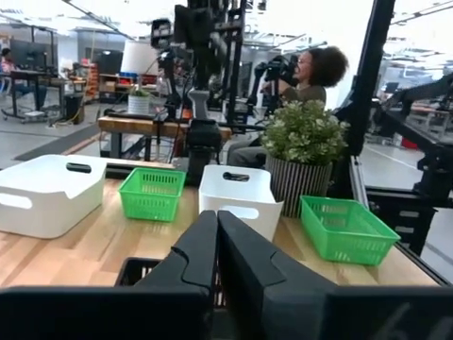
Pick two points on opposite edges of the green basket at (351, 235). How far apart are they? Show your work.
Actual span ≈ 15.0 cm
Opposite edges: (304, 226), (399, 237)
Span in the image = √((399 - 304)² + (237 - 226)²) = 96 px
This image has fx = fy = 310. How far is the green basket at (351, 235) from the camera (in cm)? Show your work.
Distance = focal length · actual span / span in the image = 310 · 15.0 / 96 = 48.4 cm
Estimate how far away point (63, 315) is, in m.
0.033
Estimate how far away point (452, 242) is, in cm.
235.7
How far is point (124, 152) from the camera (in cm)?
211.7
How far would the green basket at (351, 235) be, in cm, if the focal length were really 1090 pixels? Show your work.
Distance = focal length · actual span / span in the image = 1090 · 15.0 / 96 = 170.3 cm
